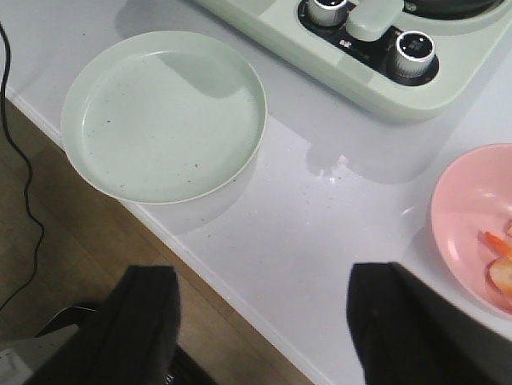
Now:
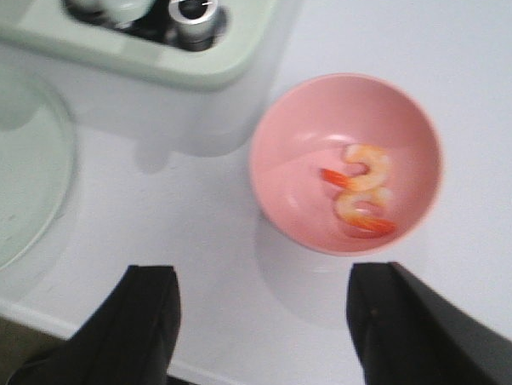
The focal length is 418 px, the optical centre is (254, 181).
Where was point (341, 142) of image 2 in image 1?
[510, 214]
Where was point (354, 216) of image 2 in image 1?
[511, 288]
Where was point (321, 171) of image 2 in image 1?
[482, 233]
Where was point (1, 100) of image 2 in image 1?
[217, 71]
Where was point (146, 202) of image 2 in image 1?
[307, 198]
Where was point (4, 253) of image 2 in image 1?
[180, 193]
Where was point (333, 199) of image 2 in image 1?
[489, 264]
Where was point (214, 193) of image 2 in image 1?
[370, 215]
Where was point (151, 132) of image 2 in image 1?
[330, 141]
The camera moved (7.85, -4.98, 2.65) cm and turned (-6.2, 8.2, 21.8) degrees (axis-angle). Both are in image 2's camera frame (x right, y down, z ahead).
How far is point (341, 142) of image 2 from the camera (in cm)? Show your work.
Match in image 1: (510, 214)
Lens distortion: small
Without the rotation = (510, 214) rotated by (6.2, -8.2, -21.8) degrees = (423, 88)
Shift in x = 423 - 341 = 82 px
Pixels from centre = 423 - 254 = 169 px
Depth = (focal length * move right - pixels from centre * move ahead) / shift = (418 * 7.85 - 169 * 2.65) / 82 = (3281.3 - 447.85) / 82 = 2833.45 / 82 = 34.6 cm
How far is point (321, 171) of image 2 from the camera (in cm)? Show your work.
Match in image 1: (482, 233)
Lens distortion: small
Without the rotation = (482, 233) rotated by (6.2, -8.2, -21.8) degrees = (406, 115)
Shift in x = 406 - 321 = 85 px
Pixels from centre = 406 - 254 = 152 px
Depth = (focal length * move right - pixels from centre * move ahead) / shift = (418 * 7.85 - 152 * 2.65) / 85 = (3281.3 - 402.8) / 85 = 2878.5 / 85 = 33.9 cm
